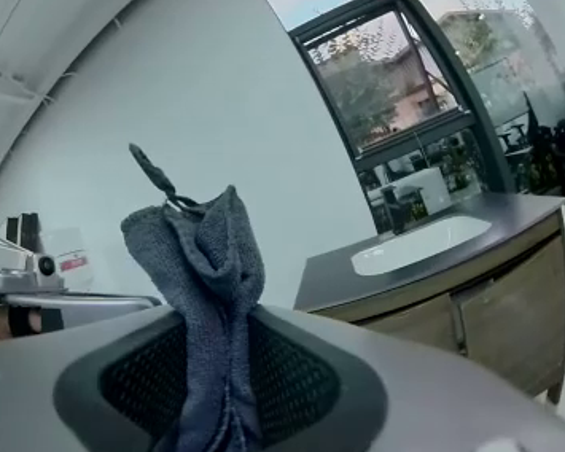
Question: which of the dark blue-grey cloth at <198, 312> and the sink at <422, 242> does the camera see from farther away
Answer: the sink

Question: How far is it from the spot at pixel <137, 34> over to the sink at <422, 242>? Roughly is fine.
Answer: 204 centimeters

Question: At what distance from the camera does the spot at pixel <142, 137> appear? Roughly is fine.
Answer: 126 centimeters

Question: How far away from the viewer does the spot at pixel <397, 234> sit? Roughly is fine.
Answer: 99 centimeters

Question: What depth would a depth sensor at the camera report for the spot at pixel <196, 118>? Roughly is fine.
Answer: 117 centimeters

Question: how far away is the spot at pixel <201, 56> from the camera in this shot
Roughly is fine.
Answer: 110 centimeters

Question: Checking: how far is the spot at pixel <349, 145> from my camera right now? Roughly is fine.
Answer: 132 centimeters

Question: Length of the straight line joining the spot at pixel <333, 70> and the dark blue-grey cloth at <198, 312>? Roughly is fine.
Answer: 160 centimeters

